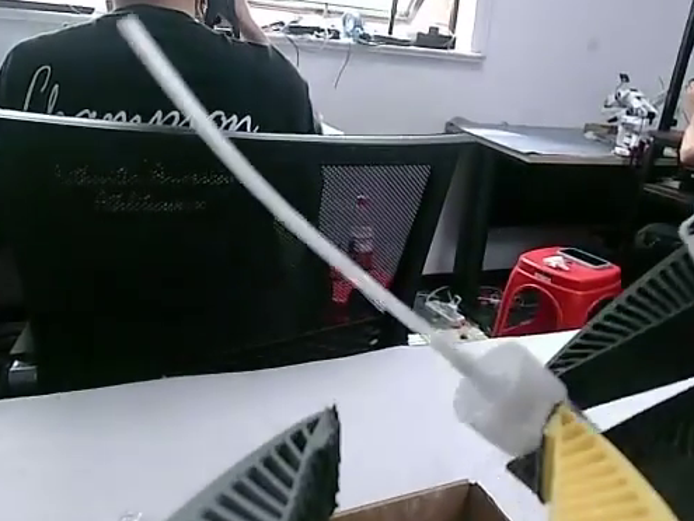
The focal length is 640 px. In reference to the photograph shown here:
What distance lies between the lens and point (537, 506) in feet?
1.32

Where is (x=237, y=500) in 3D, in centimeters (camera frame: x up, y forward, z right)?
(-3.5, 9.2, -1.6)

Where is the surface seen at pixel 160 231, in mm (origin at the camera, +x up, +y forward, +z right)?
(27, 614, -177)

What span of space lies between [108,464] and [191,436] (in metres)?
0.05

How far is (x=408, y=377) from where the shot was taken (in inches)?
19.99

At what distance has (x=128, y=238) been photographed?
610 mm

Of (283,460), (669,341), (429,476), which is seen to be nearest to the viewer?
(283,460)

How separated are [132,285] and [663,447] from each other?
22.79 inches

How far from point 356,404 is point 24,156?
1.149ft

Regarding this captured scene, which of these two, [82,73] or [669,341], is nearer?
[669,341]

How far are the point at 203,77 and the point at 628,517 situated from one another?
67.1cm

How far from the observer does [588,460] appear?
0.11 meters

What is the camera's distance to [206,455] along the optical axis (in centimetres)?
40.8

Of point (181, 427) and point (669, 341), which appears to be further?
point (181, 427)

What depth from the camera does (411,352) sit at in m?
0.54

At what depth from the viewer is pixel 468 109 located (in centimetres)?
232.9

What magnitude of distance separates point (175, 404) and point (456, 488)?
207 millimetres

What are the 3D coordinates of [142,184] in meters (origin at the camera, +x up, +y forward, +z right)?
(0.069, 0.589, -0.185)

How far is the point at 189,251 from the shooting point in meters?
0.63

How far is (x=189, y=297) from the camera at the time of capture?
653mm

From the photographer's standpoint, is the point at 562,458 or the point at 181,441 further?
the point at 181,441

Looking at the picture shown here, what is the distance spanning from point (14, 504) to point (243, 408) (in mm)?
148

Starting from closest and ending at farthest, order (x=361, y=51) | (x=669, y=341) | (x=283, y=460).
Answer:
(x=283, y=460)
(x=669, y=341)
(x=361, y=51)
